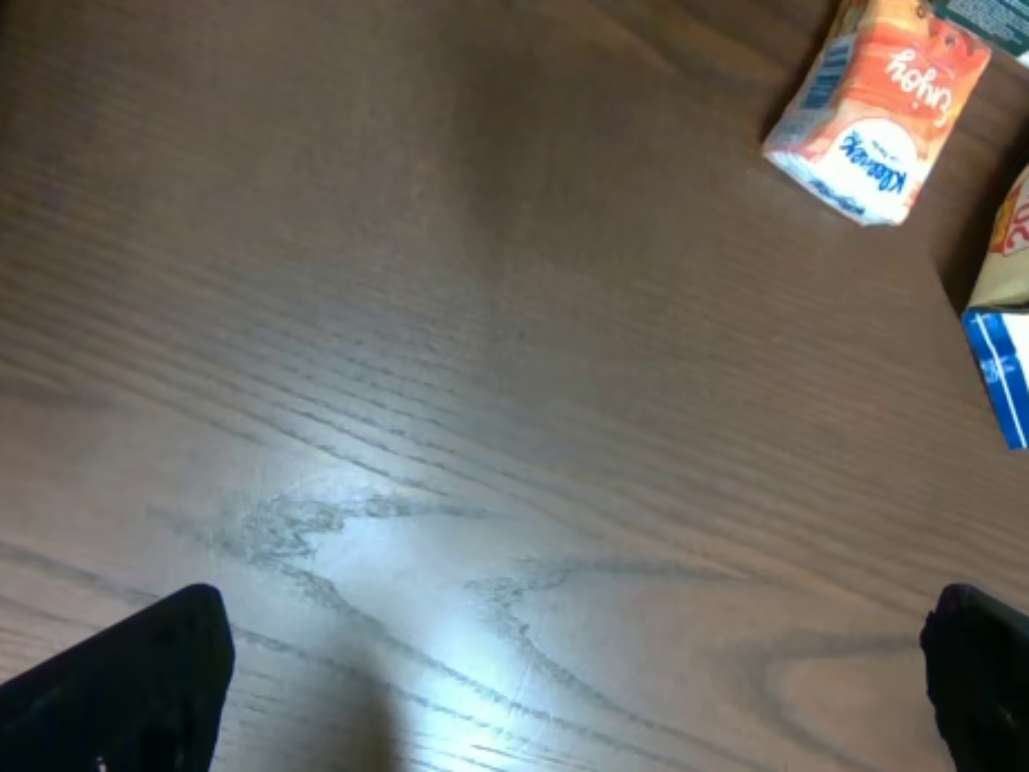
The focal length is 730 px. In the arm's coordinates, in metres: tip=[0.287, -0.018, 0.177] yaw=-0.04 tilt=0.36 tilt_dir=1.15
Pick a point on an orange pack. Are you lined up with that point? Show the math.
Orange pack: pixel (866, 124)
Spot straight below the gripper: (499, 402)
Offset right in the image ~ 0.123 m
Offset up in the image ~ 0.099 m
Image right, in the arm's axes = (cos(yaw), sin(yaw)) = (cos(-0.04), sin(-0.04)) = (0.999, -0.040)
Image up, in the arm's axes = (-sin(yaw), cos(yaw)) = (0.040, 0.999)
Move = offset right * image right + offset up * image up = 0.123 * (0.999, -0.040) + 0.099 * (0.040, 0.999) = (0.127, 0.094) m
New position = tip + move = (0.287, -0.018) + (0.127, 0.094) = (0.414, 0.076) m
Length of the move = sqrt(0.127**2 + 0.094**2) = 0.158 m
Lined up (within 0.02 m)? 0.158 >= 0.02, so no
